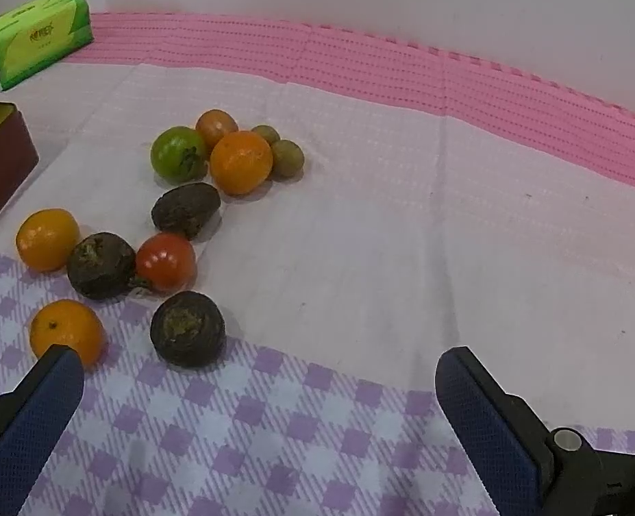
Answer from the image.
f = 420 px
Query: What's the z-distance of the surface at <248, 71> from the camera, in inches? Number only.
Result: 14.2
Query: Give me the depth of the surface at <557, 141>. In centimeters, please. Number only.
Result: 35.0
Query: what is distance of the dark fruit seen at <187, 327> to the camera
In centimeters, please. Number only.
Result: 18.3
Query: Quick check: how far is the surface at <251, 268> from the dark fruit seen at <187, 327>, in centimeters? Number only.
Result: 5.8
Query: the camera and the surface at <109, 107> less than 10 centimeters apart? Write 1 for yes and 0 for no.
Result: 0
